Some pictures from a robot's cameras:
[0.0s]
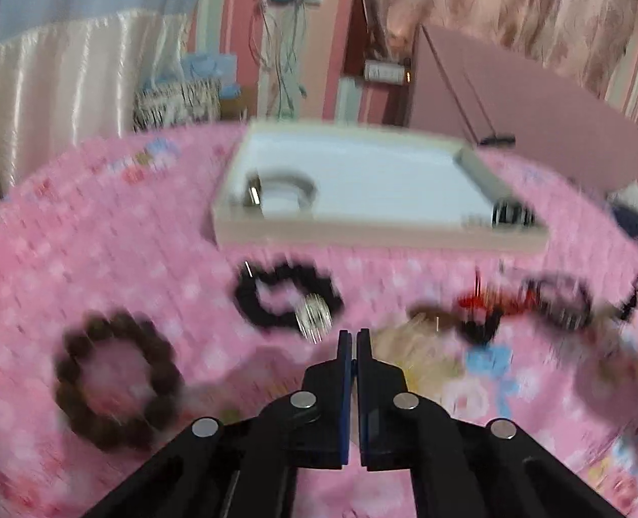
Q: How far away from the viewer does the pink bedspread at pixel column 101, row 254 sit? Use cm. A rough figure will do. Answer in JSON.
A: {"result_cm": 22}
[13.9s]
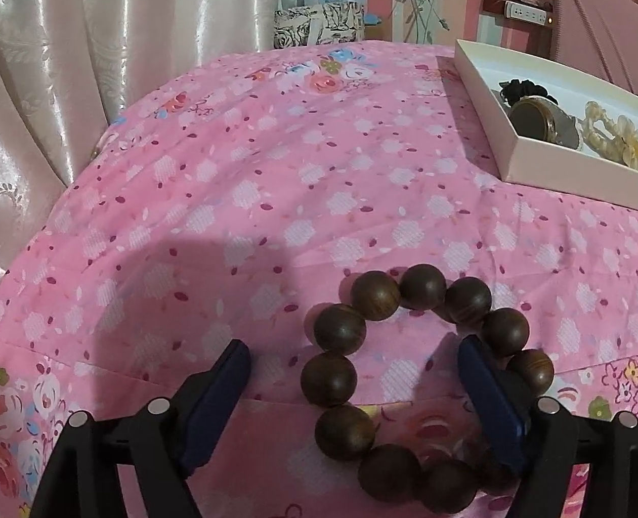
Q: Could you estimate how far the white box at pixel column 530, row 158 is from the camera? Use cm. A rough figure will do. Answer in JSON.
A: {"result_cm": 14}
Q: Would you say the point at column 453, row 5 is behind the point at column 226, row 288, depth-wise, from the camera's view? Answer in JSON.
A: {"result": true}
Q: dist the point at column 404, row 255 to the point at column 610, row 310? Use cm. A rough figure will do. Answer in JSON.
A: {"result_cm": 11}
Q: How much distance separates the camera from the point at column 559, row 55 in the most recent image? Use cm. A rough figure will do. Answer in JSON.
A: {"result_cm": 58}
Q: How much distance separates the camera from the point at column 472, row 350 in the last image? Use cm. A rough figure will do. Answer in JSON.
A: {"result_cm": 9}
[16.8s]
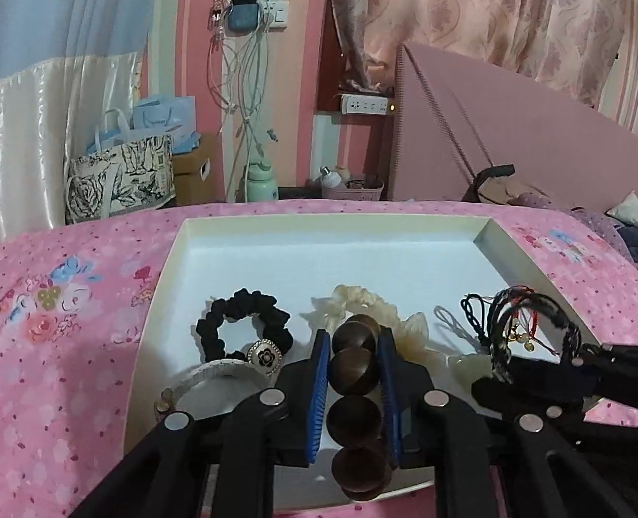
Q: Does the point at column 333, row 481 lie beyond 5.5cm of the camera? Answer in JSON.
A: {"result": true}
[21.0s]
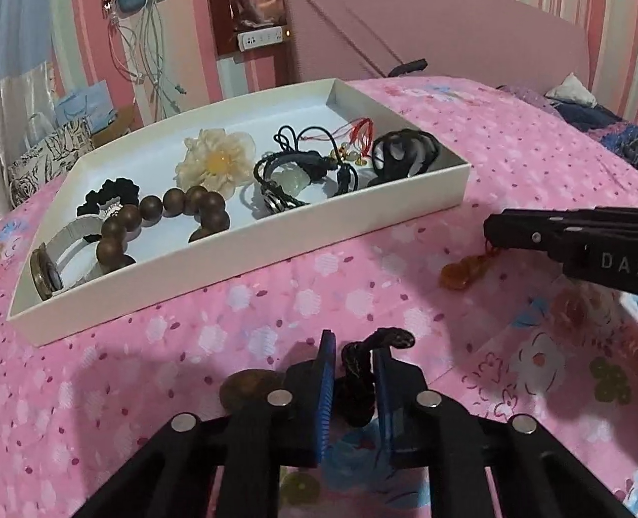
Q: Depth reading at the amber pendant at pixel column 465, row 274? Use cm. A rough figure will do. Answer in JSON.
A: {"result_cm": 16}
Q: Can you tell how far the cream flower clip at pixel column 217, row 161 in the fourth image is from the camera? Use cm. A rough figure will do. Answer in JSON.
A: {"result_cm": 23}
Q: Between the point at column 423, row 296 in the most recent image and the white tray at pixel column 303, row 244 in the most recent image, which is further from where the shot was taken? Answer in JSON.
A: {"result": "white tray at pixel column 303, row 244 in the most recent image"}
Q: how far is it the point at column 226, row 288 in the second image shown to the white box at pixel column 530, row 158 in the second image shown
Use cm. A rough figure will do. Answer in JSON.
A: {"result_cm": 18}
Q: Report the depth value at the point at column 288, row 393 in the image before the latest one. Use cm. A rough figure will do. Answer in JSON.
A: {"result_cm": 9}
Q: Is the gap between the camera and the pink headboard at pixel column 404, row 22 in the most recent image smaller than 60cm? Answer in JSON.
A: {"result": false}
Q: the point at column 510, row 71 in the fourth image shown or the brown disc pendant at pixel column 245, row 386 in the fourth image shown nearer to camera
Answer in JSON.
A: {"result": "brown disc pendant at pixel column 245, row 386 in the fourth image shown"}
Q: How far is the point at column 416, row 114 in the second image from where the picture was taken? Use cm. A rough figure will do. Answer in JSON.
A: {"result_cm": 22}
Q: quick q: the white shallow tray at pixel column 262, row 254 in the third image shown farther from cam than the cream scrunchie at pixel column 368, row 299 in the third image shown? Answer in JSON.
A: {"result": true}
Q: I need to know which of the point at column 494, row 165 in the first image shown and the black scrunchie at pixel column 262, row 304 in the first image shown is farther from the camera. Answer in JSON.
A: {"result": "point at column 494, row 165 in the first image shown"}
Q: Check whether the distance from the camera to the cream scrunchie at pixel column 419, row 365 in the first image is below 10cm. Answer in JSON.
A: {"result": false}
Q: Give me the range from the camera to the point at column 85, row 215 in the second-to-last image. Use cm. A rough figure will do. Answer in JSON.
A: {"result_cm": 48}
